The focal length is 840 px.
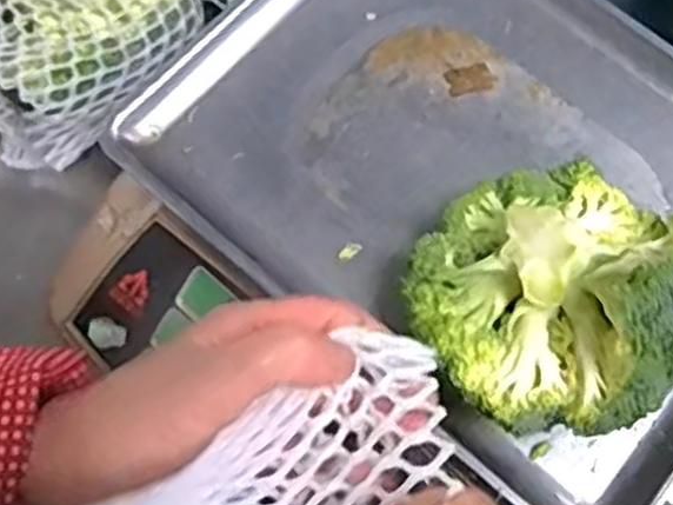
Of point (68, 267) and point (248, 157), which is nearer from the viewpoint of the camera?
point (248, 157)

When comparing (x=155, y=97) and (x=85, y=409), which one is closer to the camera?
(x=85, y=409)

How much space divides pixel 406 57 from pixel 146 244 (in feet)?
0.590

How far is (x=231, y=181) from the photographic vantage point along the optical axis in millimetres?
465

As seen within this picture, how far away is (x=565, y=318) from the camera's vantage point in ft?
1.139

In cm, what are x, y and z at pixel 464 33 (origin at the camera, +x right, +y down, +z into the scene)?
(7.4, -12.6, 47.3)

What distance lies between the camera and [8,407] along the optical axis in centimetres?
29.3

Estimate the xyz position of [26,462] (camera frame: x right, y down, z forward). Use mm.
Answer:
(-94, 64, 291)

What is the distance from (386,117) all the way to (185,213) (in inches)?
4.64

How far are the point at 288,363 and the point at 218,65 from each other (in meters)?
0.228

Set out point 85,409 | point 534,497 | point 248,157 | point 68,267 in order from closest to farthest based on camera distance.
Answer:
point 85,409
point 534,497
point 248,157
point 68,267

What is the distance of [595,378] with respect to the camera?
33.5 cm

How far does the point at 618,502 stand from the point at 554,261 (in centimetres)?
12.8

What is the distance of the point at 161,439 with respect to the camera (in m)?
0.292

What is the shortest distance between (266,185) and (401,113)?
8.3 centimetres

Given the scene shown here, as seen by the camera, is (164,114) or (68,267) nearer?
(164,114)

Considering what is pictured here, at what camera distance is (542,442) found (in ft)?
1.312

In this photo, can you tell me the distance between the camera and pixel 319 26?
0.485 metres

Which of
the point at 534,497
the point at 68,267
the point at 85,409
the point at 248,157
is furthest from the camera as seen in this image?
the point at 68,267

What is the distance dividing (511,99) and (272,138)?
133 millimetres

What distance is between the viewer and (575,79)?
0.455 metres

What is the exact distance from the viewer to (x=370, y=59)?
0.477 m

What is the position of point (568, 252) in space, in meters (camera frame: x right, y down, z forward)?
(0.096, 0.000, 0.337)
